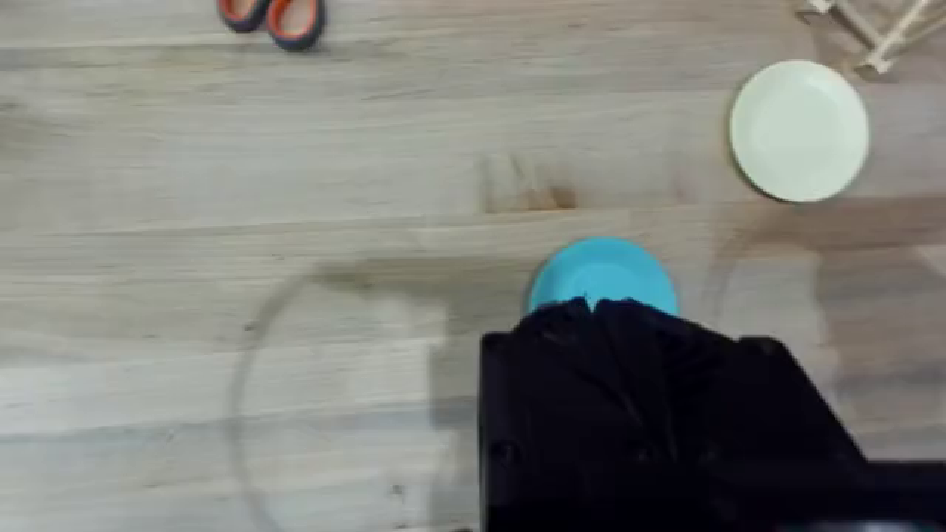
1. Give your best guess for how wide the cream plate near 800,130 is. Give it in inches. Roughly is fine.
About 4 inches
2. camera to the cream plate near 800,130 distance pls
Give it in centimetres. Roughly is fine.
About 43 centimetres
